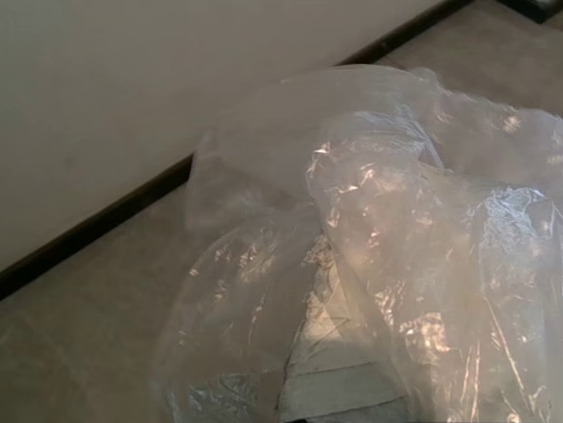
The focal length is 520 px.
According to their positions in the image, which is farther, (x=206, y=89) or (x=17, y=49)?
(x=206, y=89)

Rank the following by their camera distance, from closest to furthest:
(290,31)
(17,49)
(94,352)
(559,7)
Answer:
(17,49)
(94,352)
(290,31)
(559,7)

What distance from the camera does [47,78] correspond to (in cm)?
72.9

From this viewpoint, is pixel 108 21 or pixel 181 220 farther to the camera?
pixel 181 220

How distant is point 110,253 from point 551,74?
94.9 centimetres

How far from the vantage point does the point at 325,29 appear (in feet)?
3.26

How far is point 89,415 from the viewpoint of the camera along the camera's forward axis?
0.76 metres

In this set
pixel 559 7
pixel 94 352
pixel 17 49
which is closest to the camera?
pixel 17 49

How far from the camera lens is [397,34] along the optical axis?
3.724 ft

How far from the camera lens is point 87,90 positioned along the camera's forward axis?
2.547 feet

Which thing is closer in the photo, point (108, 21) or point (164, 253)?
point (108, 21)

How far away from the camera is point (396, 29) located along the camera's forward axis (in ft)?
3.70

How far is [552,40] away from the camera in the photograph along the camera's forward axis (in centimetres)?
111.8

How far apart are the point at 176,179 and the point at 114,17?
0.32m

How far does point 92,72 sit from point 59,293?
0.36 metres

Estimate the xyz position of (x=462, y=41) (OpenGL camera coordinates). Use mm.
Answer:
(414, 388, -1148)

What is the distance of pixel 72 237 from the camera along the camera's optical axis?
91.6 centimetres

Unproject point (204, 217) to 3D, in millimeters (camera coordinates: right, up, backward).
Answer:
(-133, -12, -938)

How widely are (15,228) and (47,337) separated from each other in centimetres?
17.3

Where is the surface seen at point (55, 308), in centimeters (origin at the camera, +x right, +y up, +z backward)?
(-35.5, -15.3, -86.9)

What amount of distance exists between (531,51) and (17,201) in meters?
1.05

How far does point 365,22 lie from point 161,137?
1.563ft

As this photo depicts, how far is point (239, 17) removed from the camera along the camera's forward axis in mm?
856
